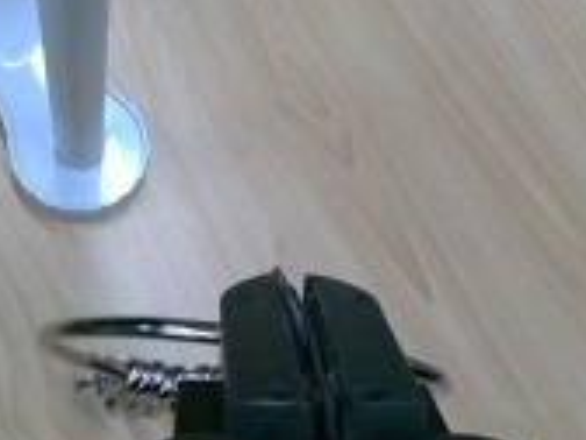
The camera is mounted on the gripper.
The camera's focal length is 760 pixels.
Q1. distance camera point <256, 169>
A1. ~346 millimeters

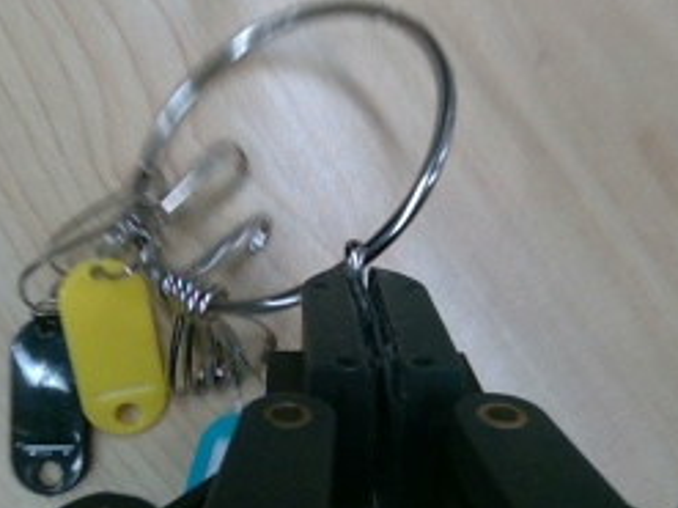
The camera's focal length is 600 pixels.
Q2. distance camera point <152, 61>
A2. ~167 millimeters

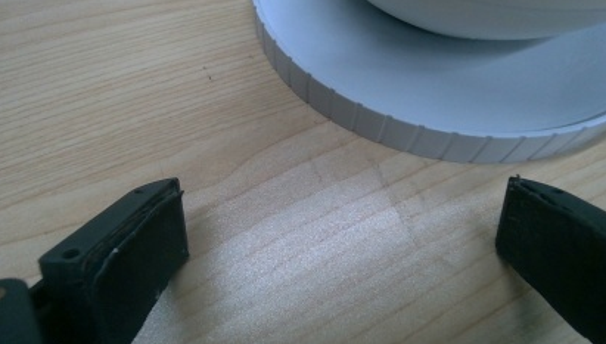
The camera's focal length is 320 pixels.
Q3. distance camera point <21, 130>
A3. ~149 millimeters

